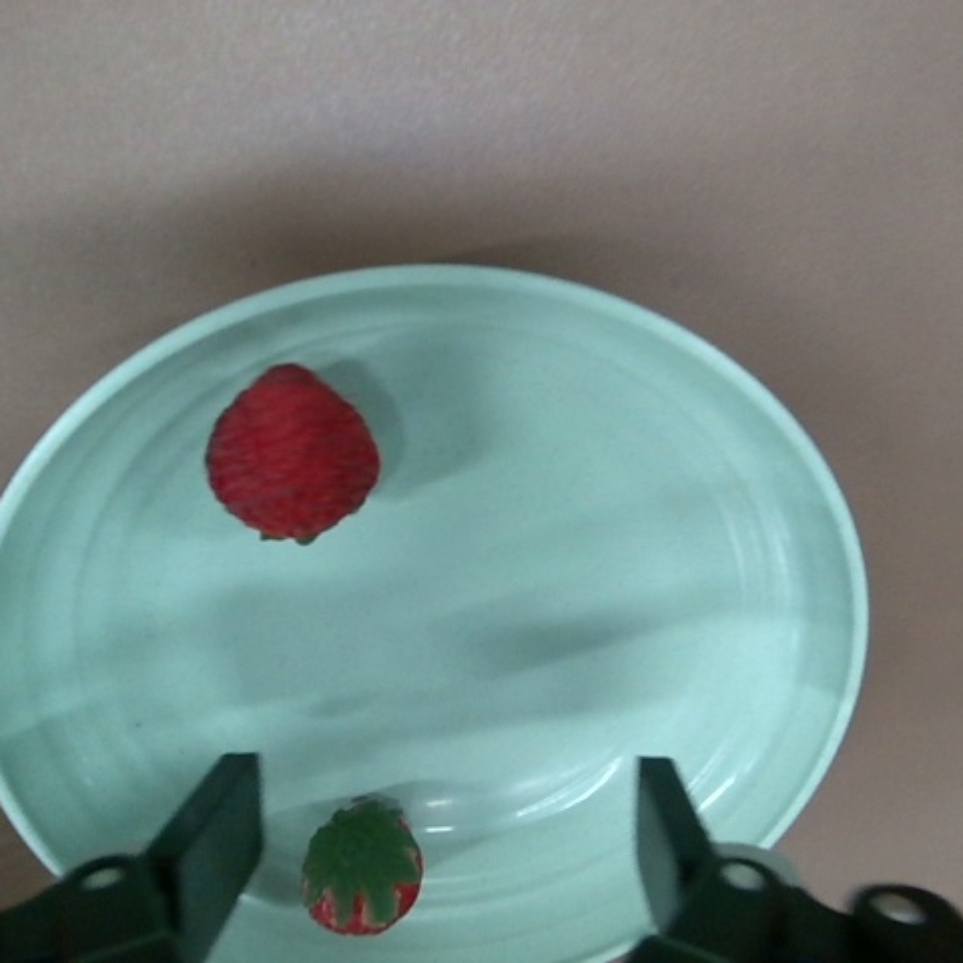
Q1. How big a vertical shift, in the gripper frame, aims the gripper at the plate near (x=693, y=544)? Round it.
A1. Up by 5 cm.

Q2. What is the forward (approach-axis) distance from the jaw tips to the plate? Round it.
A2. Approximately 3 cm.

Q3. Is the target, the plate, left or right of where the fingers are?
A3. Right.

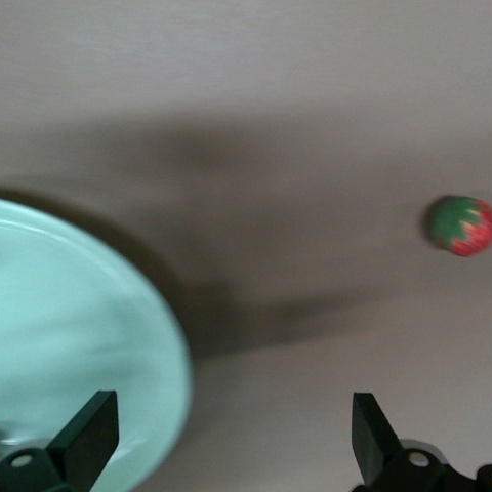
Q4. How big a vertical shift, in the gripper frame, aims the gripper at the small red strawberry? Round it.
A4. Up by 7 cm.

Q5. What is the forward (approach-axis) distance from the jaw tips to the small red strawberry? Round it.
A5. Approximately 5 cm.

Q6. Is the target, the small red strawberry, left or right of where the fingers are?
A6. Right.

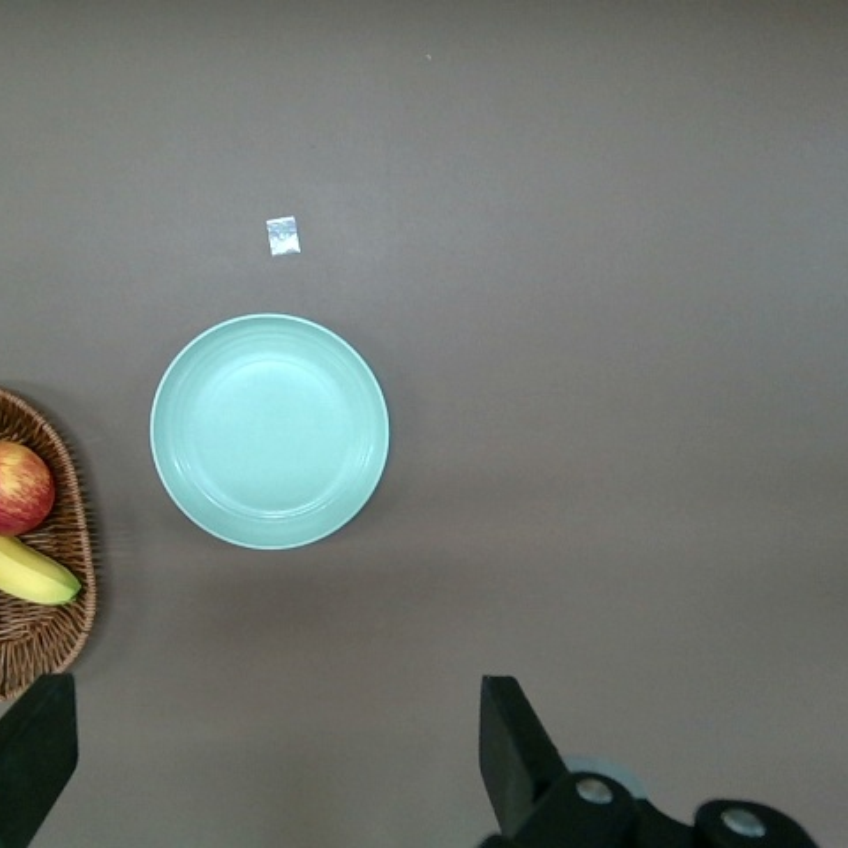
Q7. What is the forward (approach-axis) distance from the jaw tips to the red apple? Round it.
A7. Approximately 36 cm.

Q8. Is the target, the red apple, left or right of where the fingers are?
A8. Left.

